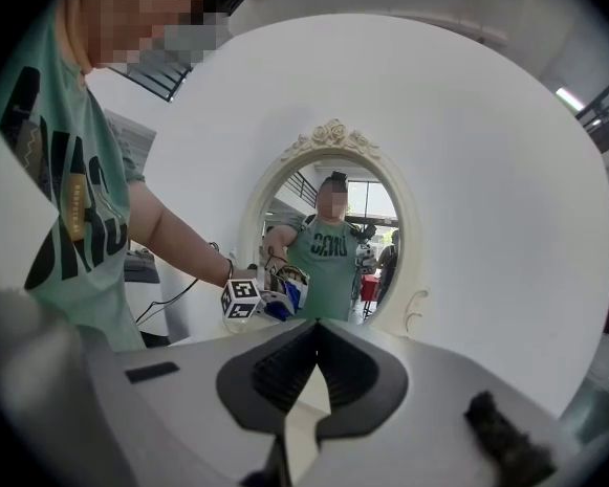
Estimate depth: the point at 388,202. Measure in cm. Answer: Approx. 38.7 centimetres.
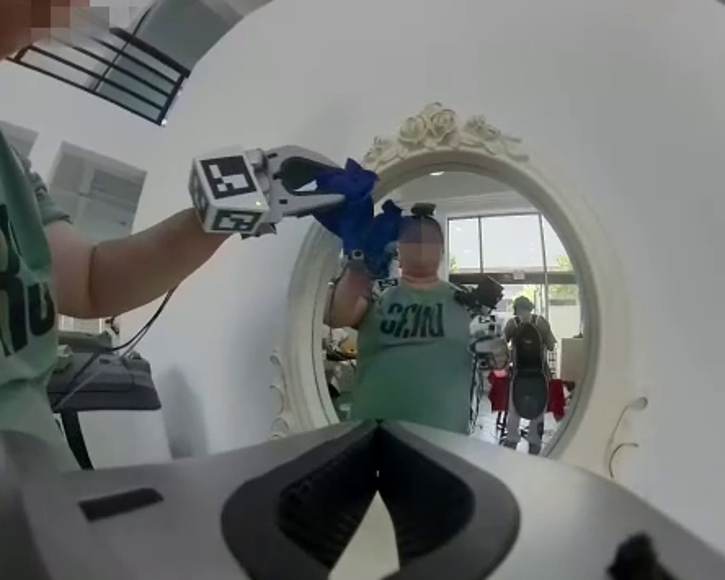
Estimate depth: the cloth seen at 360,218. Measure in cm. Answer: Approx. 38.2 centimetres.
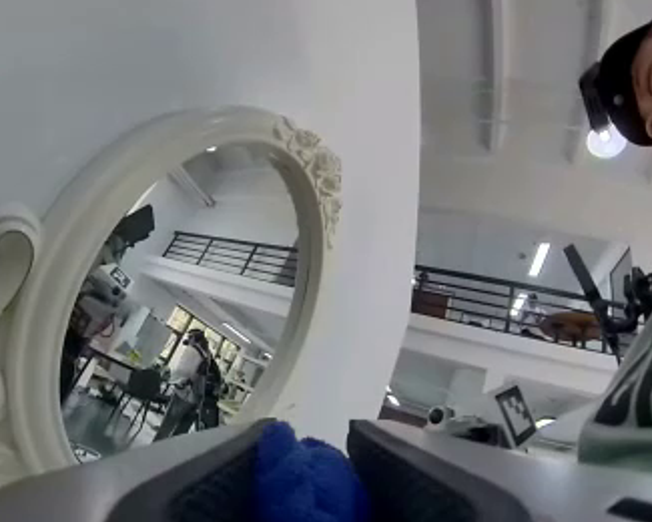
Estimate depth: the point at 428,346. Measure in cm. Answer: Approx. 388.8 centimetres.
